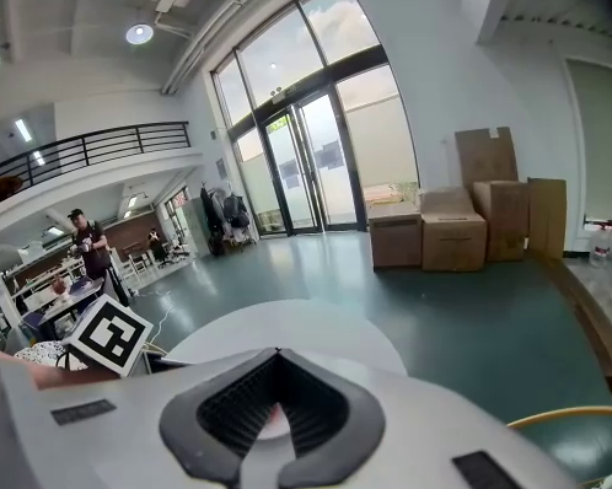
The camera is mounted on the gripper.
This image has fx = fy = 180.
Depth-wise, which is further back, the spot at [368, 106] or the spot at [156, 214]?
spot at [156, 214]

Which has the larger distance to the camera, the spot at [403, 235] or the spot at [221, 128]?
spot at [221, 128]

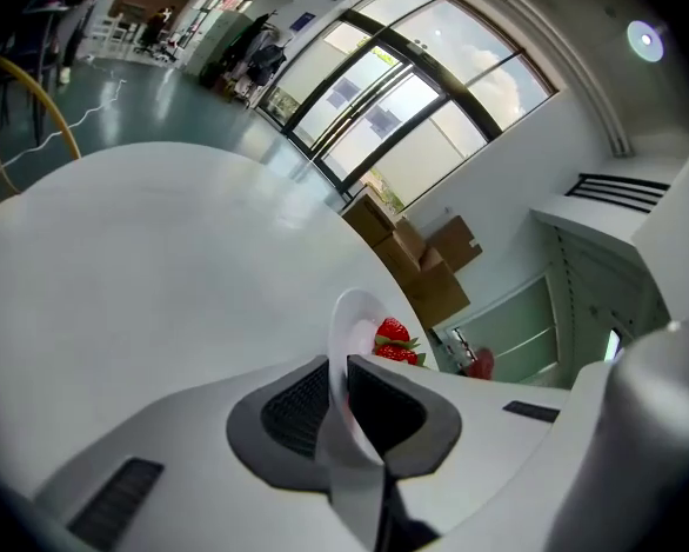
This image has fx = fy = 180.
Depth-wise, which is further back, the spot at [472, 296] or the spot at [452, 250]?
spot at [472, 296]

